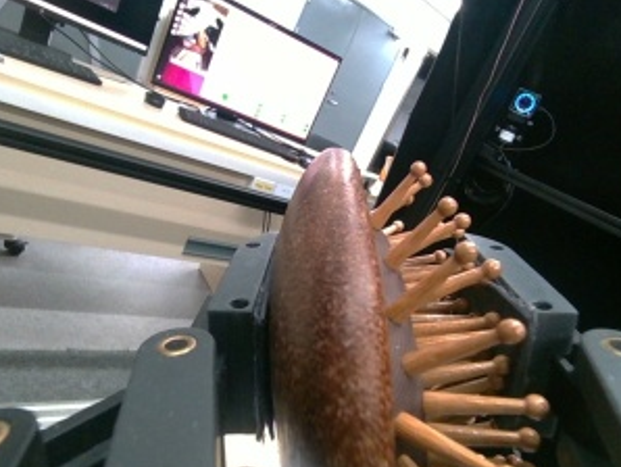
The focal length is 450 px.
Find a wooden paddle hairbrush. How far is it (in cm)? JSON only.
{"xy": [351, 295], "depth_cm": 7.2}
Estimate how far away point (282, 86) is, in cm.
168.7
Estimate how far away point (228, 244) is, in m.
1.57
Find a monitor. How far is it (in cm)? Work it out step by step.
Location: (238, 63)
Endpoints: (167, 33), (326, 94)
Apparent size = √((326 - 167)² + (94 - 33)²) = 170 px
Actual size ≈ 60.8 cm
Depth = focal length × actual size / apparent size = 450 × 60.8 / 170 = 160.9 cm
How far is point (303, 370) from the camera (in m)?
0.07
